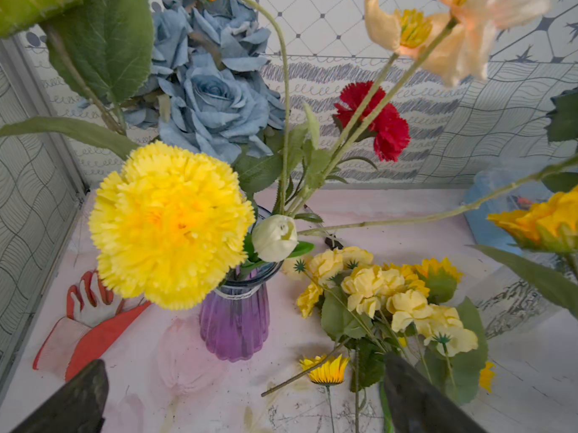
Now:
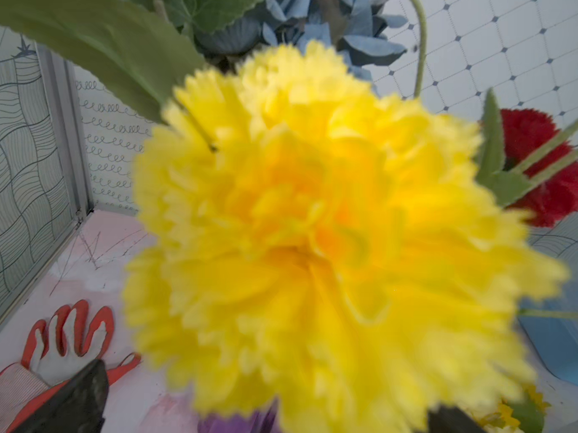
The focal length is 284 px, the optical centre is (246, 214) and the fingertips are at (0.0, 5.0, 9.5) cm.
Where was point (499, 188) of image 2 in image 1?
[317, 161]
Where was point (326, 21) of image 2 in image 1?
[208, 51]
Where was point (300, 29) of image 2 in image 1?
[189, 65]
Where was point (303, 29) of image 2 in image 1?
[193, 62]
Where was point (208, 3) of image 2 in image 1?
[116, 82]
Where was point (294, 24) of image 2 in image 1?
[182, 67]
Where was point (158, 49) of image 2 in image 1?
[92, 132]
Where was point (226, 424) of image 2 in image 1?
[217, 326]
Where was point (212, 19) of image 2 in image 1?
[121, 93]
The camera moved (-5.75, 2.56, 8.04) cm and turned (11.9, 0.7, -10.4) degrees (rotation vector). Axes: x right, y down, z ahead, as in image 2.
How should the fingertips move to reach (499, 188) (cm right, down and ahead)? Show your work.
Match in image 1: (317, 161)
Lens distortion: small
Corrected for the turn = (317, 161) rotated by (-11.9, -0.7, 10.4) degrees = (315, 233)
Disparity in x = 315 - 499 = -184 px
Pixels from centre = 315 - 246 = 69 px
Depth = (focal length * move right - pixels from centre * move ahead) / disparity = (284 * (-5.75) - 69 * 8.04) / (-184) = (-1633 - 554.76) / (-184) = -2187.76 / (-184) = 11.9 cm
Right of the camera = (x - centre x) * depth / focal length = (499 - 246) * 11.9 / 284 = 10.6 cm
Down from the camera = (y - centre y) * depth / focal length = (188 - 214) * 11.9 / 284 = -1.1 cm
From the fingertips = (right, down, depth) - fingertips = (10.6, -1.1, 11.9) - (0.0, 5.0, 9.5) = (10.6, -6.1, 2.4) cm
Between the fingers? no
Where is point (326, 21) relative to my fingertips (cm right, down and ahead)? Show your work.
Match in image 1: (208, 51)
Lens distortion: small
Corrected for the turn = (208, 51) rotated by (-11.9, -0.7, 10.4) degrees = (230, 118)
Disparity in y = 118 - 21 = 97 px
Pixels from centre = 118 - 214 = -96 px
Depth = (focal length * move down - pixels from centre * move ahead) / disparity = (284 * 2.56 - (-96) * 8.04) / 97 = (727.04 - (-771.84)) / 97 = 1498.88 / 97 = 15.5 cm
Right of the camera: about 4.4 cm
Down from the camera: about -9.9 cm
From the fingertips = (right, down, depth) - fingertips = (4.4, -9.9, 15.5) - (0.0, 5.0, 9.5) = (4.4, -14.9, 6.0) cm
Between the fingers? no
